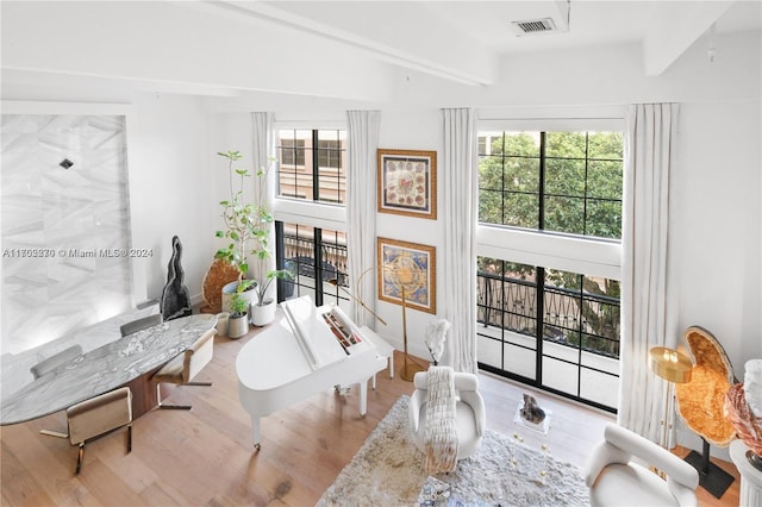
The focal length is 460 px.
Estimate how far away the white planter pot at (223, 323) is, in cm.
723.8
